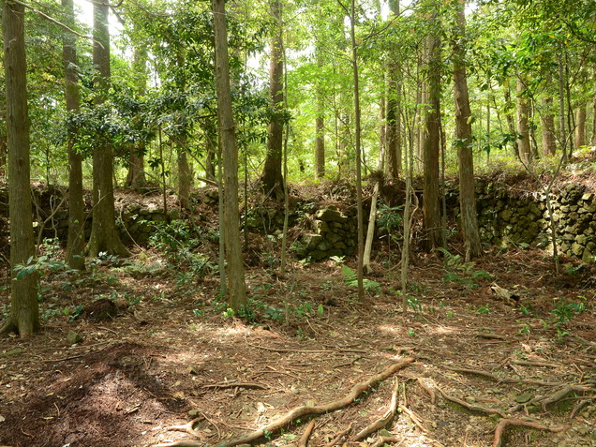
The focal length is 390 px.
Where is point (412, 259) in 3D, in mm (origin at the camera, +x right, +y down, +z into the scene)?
(2812, 872, 9497)

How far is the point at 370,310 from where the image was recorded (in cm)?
634

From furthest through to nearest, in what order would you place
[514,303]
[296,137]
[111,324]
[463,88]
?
1. [296,137]
2. [463,88]
3. [514,303]
4. [111,324]

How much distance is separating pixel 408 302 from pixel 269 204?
5340 millimetres

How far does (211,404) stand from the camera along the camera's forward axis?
3440 mm

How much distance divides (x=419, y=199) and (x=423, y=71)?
17.5 feet

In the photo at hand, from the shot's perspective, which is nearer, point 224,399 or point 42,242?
point 224,399

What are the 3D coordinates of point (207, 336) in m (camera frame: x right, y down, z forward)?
(-1.19, 1.49, 5.07)

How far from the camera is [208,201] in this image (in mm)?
11271

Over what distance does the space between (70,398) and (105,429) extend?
0.59m

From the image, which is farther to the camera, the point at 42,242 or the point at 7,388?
the point at 42,242

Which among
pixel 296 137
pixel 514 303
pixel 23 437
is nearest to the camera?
pixel 23 437

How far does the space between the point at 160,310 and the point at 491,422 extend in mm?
4964

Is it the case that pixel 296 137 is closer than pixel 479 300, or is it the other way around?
pixel 479 300

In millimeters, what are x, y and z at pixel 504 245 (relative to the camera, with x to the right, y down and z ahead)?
(5207, 544, 9788)

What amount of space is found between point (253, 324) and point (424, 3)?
585 cm

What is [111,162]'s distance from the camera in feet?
28.7

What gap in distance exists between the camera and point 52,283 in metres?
7.38

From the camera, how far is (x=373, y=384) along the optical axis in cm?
368

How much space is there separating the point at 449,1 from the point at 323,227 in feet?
19.1

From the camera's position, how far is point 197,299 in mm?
6831

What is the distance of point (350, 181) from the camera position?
1156 cm

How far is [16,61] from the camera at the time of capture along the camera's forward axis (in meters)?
4.60
